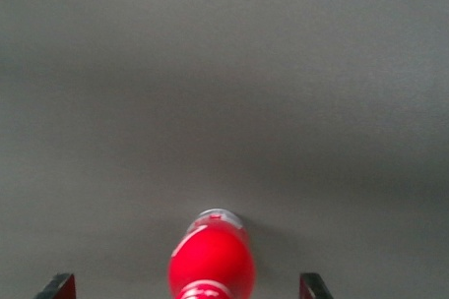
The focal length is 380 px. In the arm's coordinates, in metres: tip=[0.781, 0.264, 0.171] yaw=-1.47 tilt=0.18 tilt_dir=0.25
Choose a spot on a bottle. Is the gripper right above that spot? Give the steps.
Bottle: pixel (210, 269)
Where the gripper would land: (194, 247)
Error right in the image ≈ 0.010 m
Error up in the image ≈ -0.008 m
Image right, in the arm's axes = (cos(yaw), sin(yaw)) = (cos(-1.47), sin(-1.47)) = (0.101, -0.995)
Image up, in the arm's axes = (-sin(yaw), cos(yaw)) = (0.995, 0.101)
Move = error right × image right + error up × image up = 0.010 × (0.101, -0.995) + (-0.008) × (0.995, 0.101) = (-0.007, -0.011) m
Target = tip + move = (0.781, 0.264) + (-0.007, -0.011) = (0.774, 0.253) m
Distance to move = √((-0.007)² + (-0.011)²) = 0.013 m
Lined up (within 0.02 m)? 0.013 < 0.02, so yes
